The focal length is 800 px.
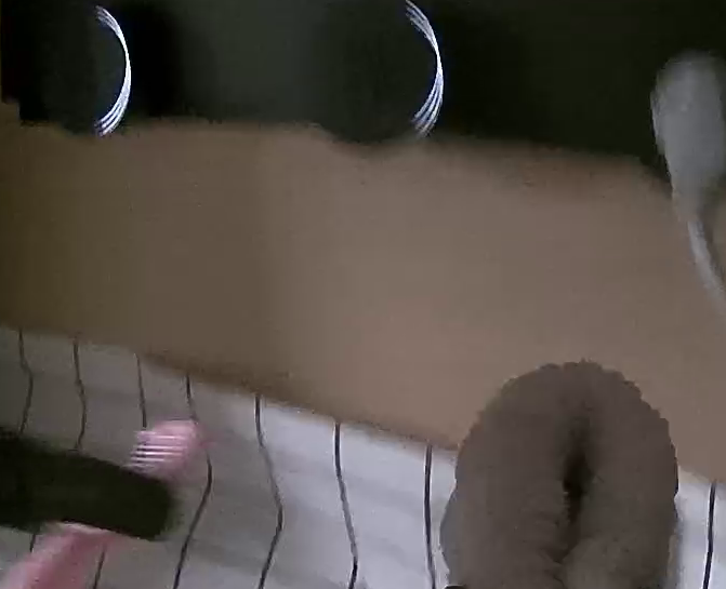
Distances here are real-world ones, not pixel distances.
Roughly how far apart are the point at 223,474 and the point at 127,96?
0.210 m

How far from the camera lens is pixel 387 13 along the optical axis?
12.44 inches

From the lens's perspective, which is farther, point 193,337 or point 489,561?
point 193,337

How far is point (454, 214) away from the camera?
344 millimetres

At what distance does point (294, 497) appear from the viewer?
0.417 m

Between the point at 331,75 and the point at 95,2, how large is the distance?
0.144 meters

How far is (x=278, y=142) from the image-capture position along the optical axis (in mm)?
369

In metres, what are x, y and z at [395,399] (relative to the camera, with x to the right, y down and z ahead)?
(0.015, 0.049, 0.383)

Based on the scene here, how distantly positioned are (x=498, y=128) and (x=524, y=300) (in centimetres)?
7.6

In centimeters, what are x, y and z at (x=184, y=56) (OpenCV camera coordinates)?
(-8.6, -11.2, 36.6)

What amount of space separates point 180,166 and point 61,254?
0.107 metres

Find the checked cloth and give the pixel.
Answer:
[319, 533]

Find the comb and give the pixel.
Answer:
(165, 444)

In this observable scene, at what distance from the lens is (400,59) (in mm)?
313

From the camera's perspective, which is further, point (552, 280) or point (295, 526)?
point (295, 526)

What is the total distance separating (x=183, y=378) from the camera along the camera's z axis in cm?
42.9

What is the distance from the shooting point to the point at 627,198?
1.020ft

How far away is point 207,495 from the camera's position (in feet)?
1.462

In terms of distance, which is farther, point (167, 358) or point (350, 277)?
point (167, 358)
